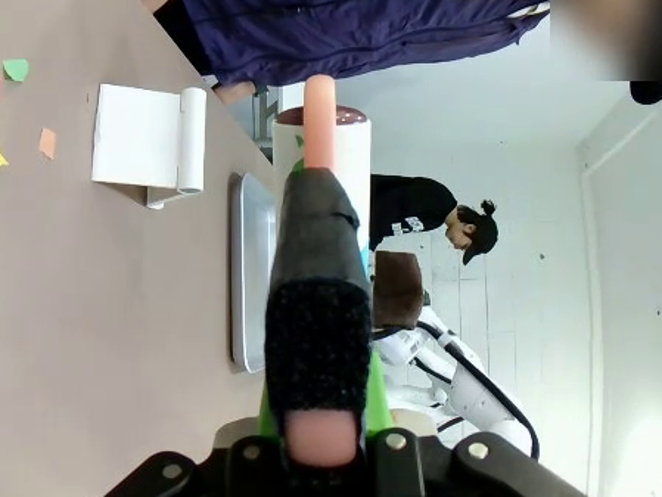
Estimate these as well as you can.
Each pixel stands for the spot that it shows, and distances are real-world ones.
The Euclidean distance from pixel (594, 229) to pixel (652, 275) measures 0.91 m.
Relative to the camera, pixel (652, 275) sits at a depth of 3.26 m.
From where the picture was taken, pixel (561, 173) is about 4.26 m away.
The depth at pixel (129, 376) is 0.54 m.
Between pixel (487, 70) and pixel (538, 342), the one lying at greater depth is pixel (538, 342).
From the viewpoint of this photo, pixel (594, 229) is 4.10 m away.
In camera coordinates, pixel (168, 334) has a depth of 0.64 m.
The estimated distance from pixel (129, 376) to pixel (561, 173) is 4.39 m.
